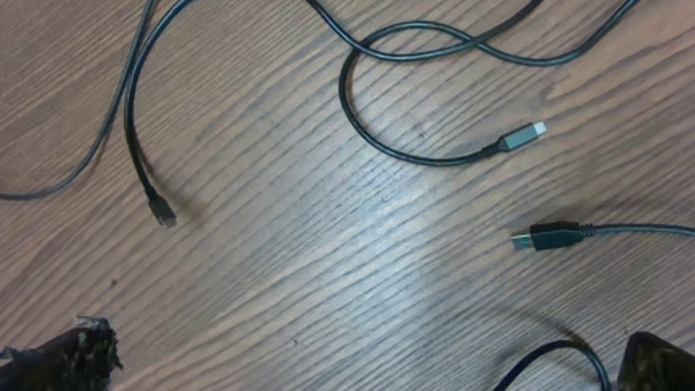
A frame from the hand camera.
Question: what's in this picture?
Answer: a few dark cables with different connectors are lying on a wood-grain surface, with black gripper parts poking in at the bottom corners.

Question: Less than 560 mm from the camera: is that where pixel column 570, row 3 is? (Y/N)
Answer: Y

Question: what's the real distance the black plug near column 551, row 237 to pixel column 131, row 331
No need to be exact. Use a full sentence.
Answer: Pixel column 131, row 331 lies at a distance from the black plug near column 551, row 237 of about 298 mm.

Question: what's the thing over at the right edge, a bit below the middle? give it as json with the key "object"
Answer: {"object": "black cable with a usb-style plug"}

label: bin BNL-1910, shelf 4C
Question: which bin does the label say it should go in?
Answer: bin BNL-1910

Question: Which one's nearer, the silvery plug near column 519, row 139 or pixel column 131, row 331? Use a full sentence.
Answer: Out of the silvery plug near column 519, row 139 and pixel column 131, row 331, closest to the camera is the silvery plug near column 519, row 139.

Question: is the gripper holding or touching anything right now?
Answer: no, it doesn't look like it's holding anything.

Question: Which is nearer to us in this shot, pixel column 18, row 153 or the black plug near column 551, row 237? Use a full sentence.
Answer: Between the black plug near column 551, row 237 and pixel column 18, row 153, the nearer to the camera turns out to be the black plug near column 551, row 237.

